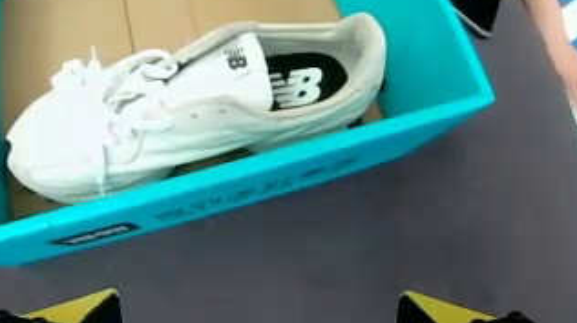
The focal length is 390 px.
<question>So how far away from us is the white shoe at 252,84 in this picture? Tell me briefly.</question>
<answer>22.4 cm, roughly.</answer>
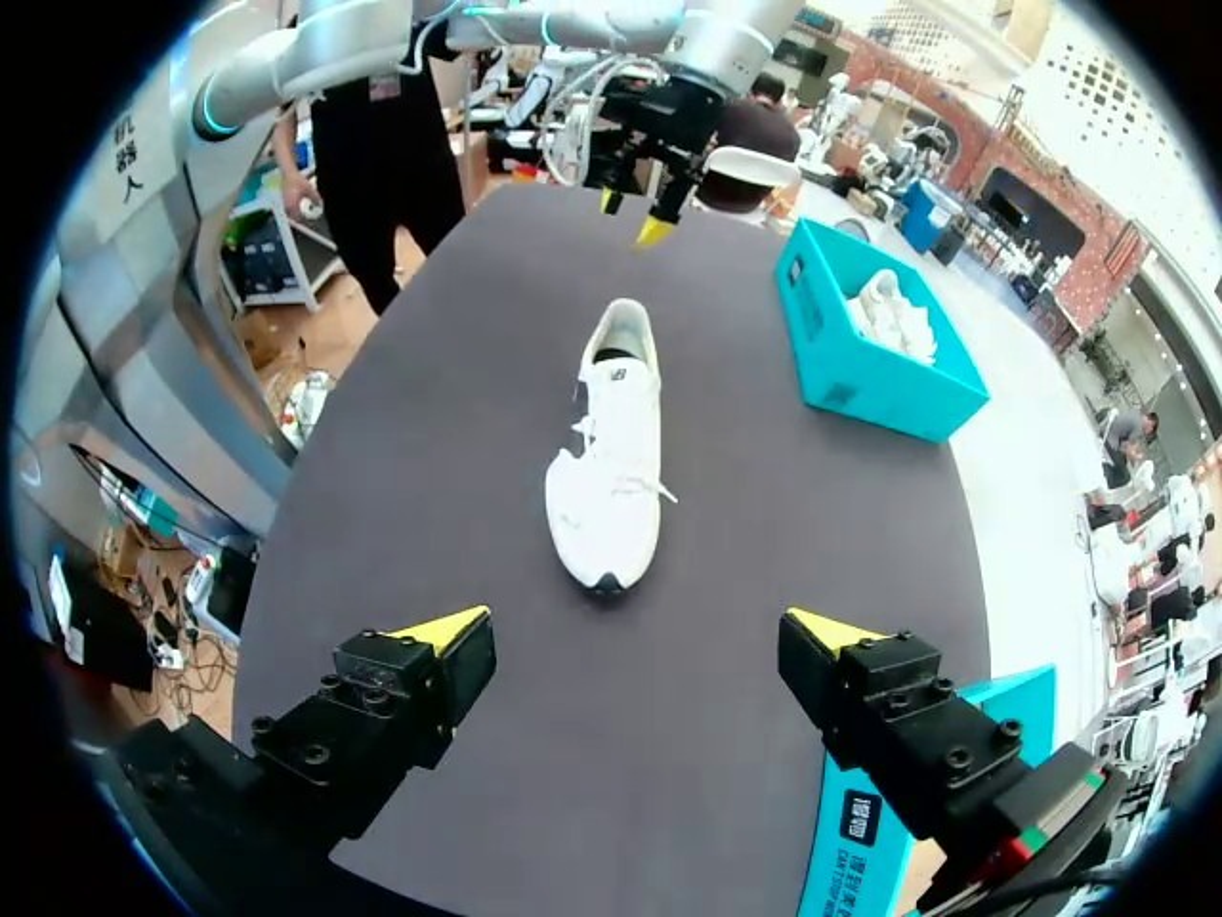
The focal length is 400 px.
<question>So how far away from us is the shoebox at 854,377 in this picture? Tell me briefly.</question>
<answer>47.1 cm, roughly.</answer>
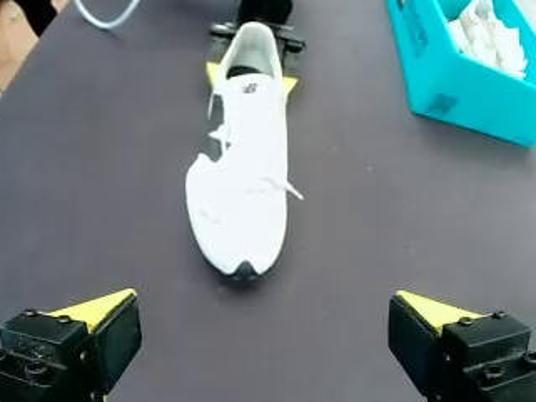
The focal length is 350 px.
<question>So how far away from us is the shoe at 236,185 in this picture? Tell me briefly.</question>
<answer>34.1 cm, roughly.</answer>
